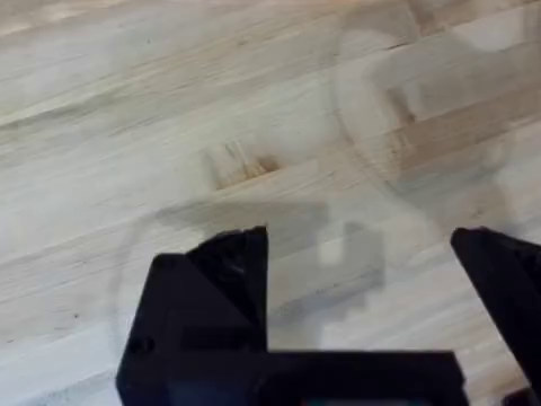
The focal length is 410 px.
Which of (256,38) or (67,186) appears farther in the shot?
(256,38)

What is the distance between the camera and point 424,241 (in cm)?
45.7

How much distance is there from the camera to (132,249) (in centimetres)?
42.8

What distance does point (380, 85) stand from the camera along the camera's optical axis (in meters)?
0.47

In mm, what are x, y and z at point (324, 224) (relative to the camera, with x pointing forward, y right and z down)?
(449, 58, 24)

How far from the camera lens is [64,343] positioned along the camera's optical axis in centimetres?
41.4

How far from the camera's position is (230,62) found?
0.46 meters

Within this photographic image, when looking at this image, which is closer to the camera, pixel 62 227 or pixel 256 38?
pixel 62 227

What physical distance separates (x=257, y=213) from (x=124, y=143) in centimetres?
16.0

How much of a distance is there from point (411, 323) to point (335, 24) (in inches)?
13.56

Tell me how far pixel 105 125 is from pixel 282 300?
265mm

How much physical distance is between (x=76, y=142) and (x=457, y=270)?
43.6cm

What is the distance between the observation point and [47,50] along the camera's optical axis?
43.8 cm

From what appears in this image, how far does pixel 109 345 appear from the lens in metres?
0.42

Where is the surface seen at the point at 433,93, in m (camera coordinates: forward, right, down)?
(0.473, 0.186, -0.126)

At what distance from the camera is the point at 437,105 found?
18.58 inches

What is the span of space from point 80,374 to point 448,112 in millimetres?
487

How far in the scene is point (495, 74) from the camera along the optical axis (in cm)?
48.1

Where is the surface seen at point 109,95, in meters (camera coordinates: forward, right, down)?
(0.440, -0.172, -0.115)

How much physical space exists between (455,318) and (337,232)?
0.16 m

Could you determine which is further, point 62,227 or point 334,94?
point 334,94
